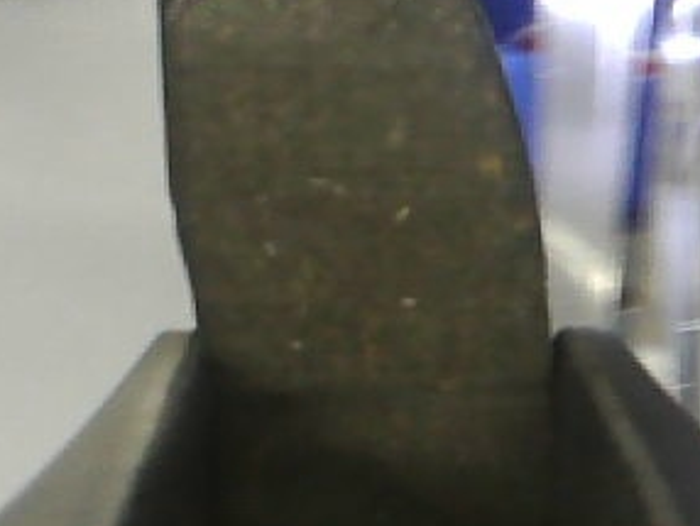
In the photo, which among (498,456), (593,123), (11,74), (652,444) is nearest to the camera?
(652,444)

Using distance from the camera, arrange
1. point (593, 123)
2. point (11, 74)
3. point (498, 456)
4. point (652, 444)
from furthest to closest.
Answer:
point (11, 74) > point (593, 123) > point (498, 456) > point (652, 444)

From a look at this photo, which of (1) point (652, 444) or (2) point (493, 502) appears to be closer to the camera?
(1) point (652, 444)

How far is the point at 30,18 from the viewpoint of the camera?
1900 mm

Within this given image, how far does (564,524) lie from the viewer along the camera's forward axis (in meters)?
0.11

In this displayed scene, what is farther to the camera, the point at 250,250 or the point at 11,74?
the point at 11,74

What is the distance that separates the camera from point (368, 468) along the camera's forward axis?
119mm

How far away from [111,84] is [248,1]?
1717 millimetres

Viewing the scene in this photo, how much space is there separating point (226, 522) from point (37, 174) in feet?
5.24

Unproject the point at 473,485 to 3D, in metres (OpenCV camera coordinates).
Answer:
(0.012, 0.021, 0.119)

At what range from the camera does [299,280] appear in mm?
115

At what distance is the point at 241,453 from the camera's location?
0.390ft

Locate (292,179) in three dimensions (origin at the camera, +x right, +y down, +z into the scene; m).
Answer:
(-0.006, -0.008, 0.114)

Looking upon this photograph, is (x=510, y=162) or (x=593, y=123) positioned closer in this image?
(x=510, y=162)

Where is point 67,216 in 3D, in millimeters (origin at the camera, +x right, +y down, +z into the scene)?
(-370, -62, 1597)

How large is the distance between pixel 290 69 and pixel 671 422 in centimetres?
4.6

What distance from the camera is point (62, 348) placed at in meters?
1.45

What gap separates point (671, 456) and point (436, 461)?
28 mm

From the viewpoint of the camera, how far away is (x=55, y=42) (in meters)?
1.85

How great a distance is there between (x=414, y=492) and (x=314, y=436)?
0.036 ft

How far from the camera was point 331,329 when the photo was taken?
0.380 feet

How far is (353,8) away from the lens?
112 mm

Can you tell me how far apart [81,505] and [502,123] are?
2.02 inches
